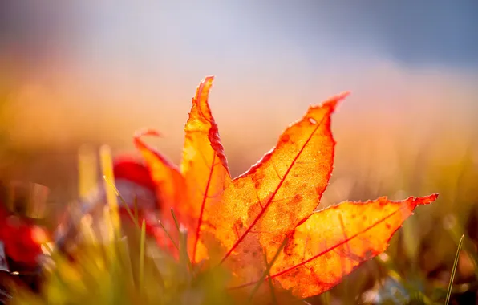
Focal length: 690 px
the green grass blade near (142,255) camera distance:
20cm
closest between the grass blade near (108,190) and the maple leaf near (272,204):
the maple leaf
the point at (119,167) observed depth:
32cm
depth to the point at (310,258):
21cm
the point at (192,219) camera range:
22cm
